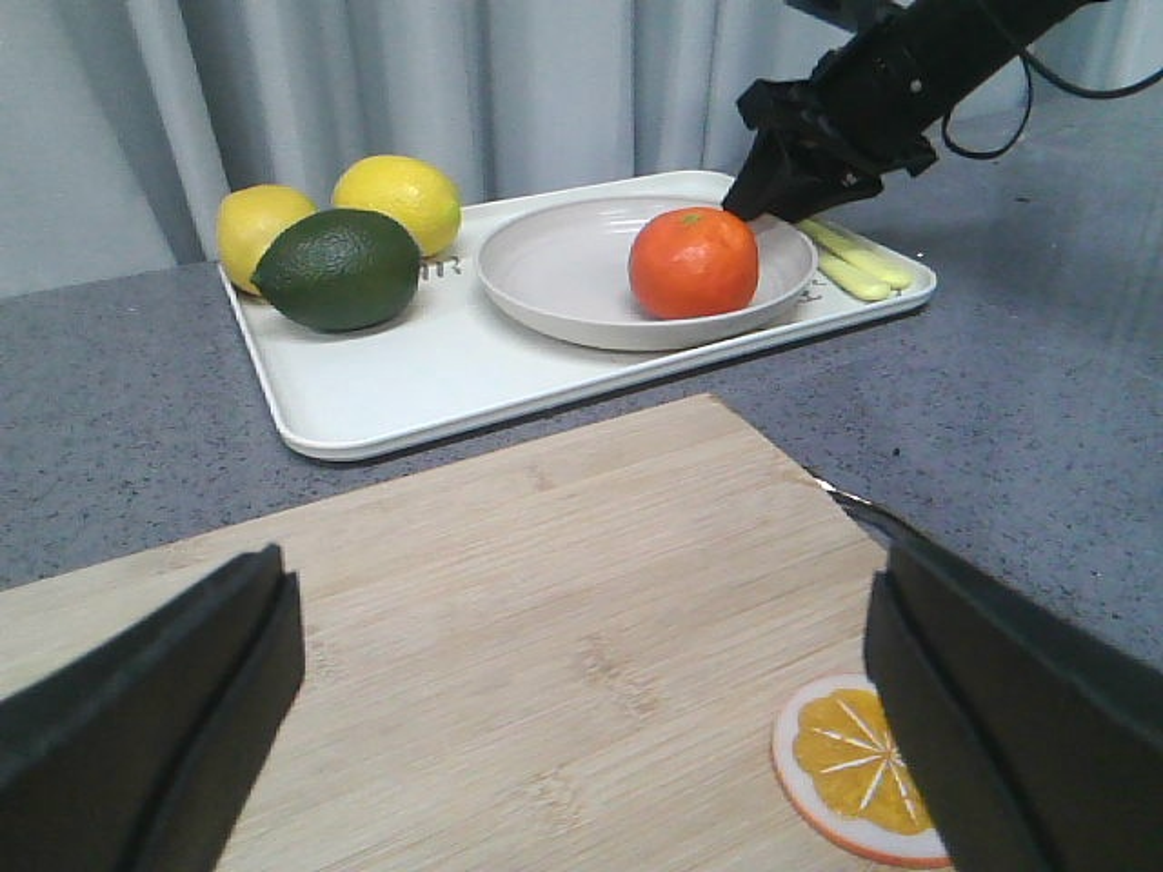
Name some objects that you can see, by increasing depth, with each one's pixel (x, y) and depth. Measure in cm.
orange slice: [836, 758]; 23.9 cm
wooden cutting board: [580, 649]; 28.0 cm
orange round fruit: [685, 262]; 45.6 cm
white tray: [453, 364]; 46.5 cm
yellow lemon: [249, 220]; 50.4 cm
yellow-green vegetable stick: [856, 282]; 52.7 cm
yellow lemon: [418, 195]; 54.5 cm
yellow-green vegetable stick: [865, 258]; 55.0 cm
white plate: [560, 271]; 56.7 cm

